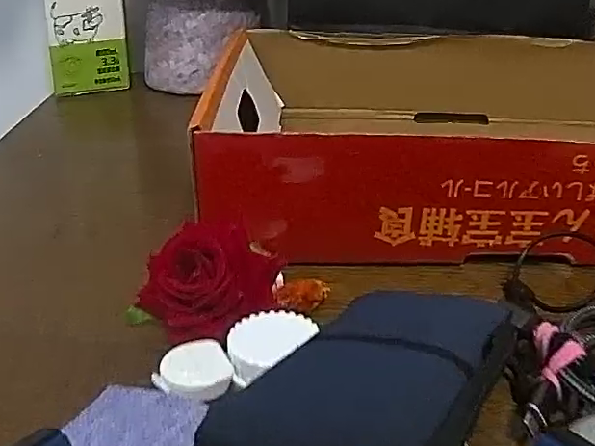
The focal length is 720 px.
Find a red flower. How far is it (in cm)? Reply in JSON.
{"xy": [210, 278], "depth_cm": 29.0}
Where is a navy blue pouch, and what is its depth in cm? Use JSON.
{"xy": [349, 435], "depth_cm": 18.6}
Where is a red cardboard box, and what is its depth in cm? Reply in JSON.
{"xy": [344, 148], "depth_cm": 32.2}
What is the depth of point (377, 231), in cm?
34.5
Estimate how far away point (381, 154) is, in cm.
32.3
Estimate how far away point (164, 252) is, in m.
0.296
